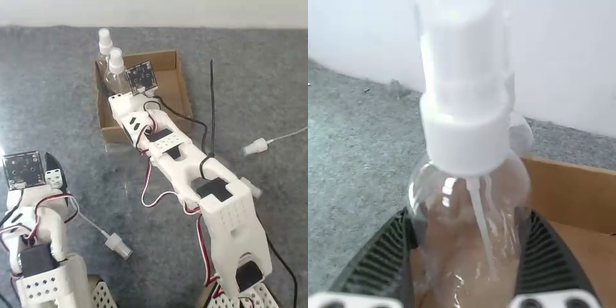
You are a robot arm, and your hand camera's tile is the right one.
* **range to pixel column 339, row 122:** 36.7 centimetres
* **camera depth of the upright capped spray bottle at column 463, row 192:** 10.8 centimetres
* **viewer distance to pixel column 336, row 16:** 43.4 centimetres
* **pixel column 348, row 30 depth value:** 43.6 centimetres
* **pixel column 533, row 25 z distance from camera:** 28.1 centimetres
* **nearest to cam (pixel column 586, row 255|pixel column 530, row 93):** pixel column 586, row 255
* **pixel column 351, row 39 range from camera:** 44.4 centimetres
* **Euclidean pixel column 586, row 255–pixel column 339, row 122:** 31.2 centimetres
